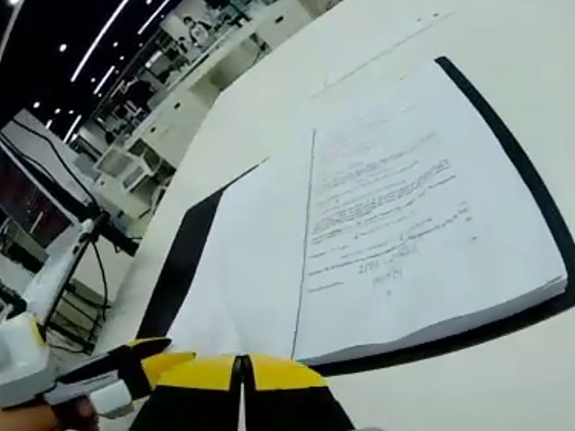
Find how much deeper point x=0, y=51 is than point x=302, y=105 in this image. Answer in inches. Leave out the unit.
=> 58.2
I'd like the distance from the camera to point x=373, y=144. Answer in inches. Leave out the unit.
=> 12.1
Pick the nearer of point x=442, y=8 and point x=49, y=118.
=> point x=442, y=8
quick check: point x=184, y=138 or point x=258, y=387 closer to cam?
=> point x=258, y=387
